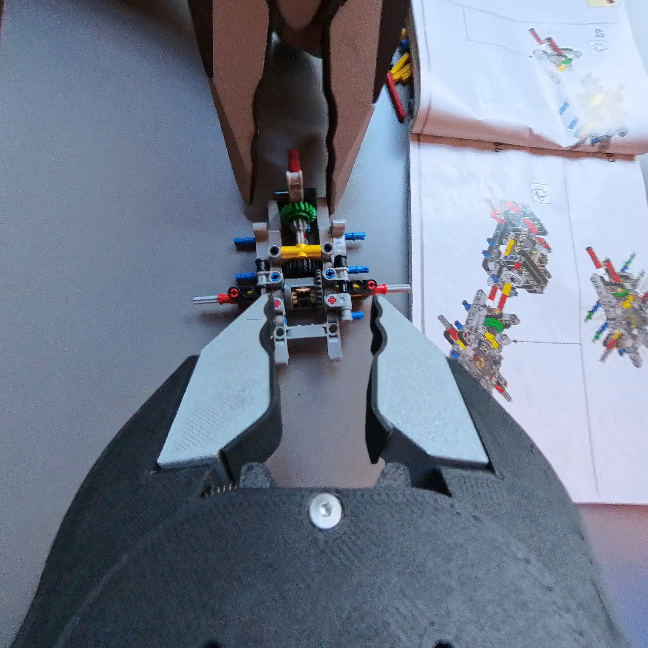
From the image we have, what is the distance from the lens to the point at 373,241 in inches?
7.71

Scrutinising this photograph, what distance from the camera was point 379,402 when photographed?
2.98 inches

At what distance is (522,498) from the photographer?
0.056 metres

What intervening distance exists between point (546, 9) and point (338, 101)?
24.8cm

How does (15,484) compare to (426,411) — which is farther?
(15,484)

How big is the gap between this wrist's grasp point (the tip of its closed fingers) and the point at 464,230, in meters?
0.124

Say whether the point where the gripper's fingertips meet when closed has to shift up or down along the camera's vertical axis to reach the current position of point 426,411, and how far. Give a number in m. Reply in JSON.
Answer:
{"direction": "down", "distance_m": 0.038}

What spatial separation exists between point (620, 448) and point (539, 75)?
28.6 cm

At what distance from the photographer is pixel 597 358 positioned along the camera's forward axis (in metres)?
0.194

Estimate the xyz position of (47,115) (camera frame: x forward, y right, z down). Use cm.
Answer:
(18.5, -18.8, -14.2)

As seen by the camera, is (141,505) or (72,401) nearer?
(141,505)

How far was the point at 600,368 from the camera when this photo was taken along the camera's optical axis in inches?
7.59

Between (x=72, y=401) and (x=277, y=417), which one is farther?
(x=72, y=401)

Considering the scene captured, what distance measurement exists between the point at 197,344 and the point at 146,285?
0.051m

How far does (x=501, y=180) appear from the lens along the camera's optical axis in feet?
0.676

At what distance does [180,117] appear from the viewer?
0.637ft

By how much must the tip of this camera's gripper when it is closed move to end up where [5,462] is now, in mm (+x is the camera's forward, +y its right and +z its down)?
(2, -181, 93)

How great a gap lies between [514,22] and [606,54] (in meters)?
0.080

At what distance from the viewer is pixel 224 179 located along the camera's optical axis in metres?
0.191

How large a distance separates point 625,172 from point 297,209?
26.8 centimetres

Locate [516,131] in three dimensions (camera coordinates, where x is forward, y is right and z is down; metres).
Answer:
(0.201, 0.142, -0.142)

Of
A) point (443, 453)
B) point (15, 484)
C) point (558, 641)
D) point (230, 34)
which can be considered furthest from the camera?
point (15, 484)

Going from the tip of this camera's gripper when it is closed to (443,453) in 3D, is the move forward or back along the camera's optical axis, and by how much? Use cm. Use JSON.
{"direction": "back", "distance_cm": 8.9}

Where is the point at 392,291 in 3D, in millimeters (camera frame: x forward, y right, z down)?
(177, 44, -21)

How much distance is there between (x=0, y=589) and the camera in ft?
0.479

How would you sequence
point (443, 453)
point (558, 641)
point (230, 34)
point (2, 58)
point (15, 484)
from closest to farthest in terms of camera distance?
point (558, 641) → point (443, 453) → point (230, 34) → point (15, 484) → point (2, 58)

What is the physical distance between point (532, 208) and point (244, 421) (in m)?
0.250
